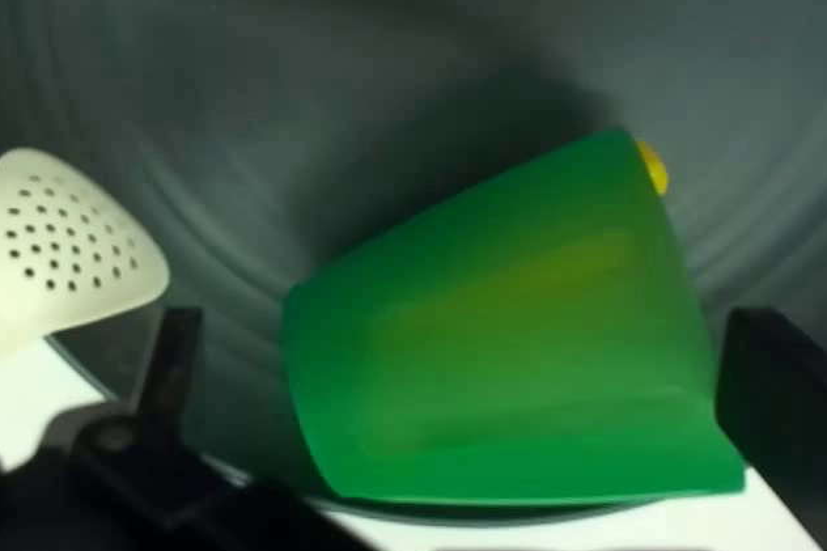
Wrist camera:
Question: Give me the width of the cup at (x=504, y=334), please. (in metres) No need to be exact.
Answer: It measures about 0.08 metres.

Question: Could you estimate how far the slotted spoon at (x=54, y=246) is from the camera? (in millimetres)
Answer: 190 millimetres or so.

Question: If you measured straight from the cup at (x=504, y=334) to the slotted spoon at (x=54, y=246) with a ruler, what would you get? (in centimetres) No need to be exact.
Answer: 9 centimetres

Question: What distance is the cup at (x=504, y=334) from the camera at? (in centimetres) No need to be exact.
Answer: I'd estimate 19 centimetres.

